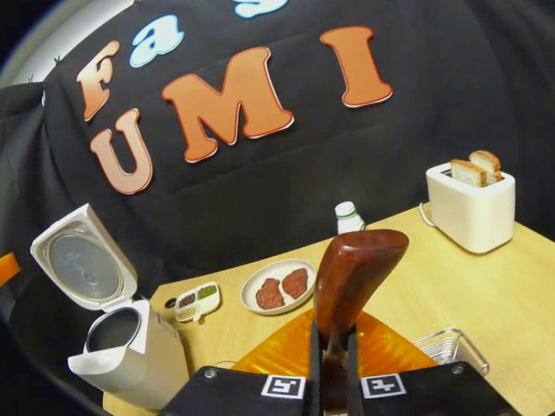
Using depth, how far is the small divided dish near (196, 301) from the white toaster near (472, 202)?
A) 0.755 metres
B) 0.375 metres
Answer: A
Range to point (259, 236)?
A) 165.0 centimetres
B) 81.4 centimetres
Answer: B
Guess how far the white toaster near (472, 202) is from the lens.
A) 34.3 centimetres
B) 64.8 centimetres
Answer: A
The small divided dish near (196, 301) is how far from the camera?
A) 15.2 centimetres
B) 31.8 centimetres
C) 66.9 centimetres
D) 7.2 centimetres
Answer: C
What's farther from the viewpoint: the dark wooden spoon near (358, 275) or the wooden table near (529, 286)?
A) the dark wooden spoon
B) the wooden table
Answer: B
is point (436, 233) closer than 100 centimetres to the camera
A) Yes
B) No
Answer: A
